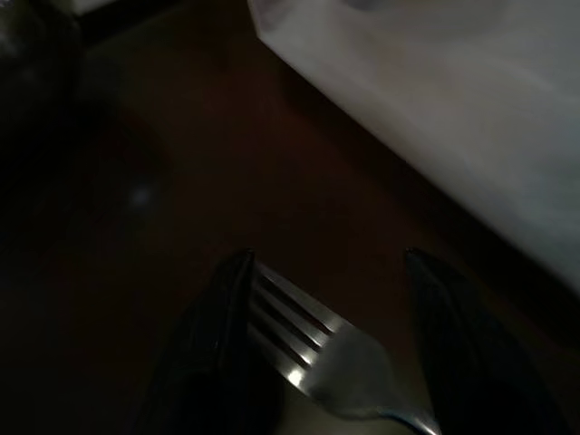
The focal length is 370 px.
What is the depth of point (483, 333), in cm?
7.2
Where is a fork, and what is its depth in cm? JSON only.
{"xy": [335, 352], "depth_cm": 10.3}
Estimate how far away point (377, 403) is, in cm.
9.6
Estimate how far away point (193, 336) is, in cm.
7.2
